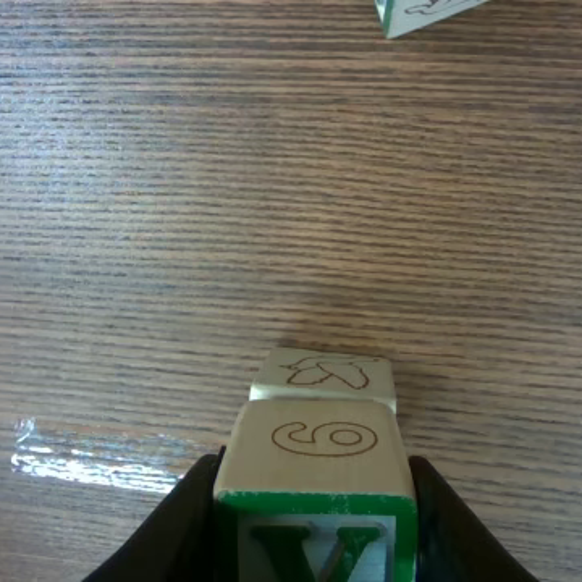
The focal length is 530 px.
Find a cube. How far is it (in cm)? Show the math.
Position in the image: (316, 511)
Endpoints: (214, 490), (413, 490)
Span in the image = 413 − 214 = 199 px
Physical span ≈ 3.0 cm
Distance from the camera = focal length × physical span ÷ span in the image = 530 × 3.0 ÷ 199 = 8.0 cm
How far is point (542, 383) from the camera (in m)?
0.13
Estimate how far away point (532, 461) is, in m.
0.14
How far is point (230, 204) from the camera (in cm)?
13.2
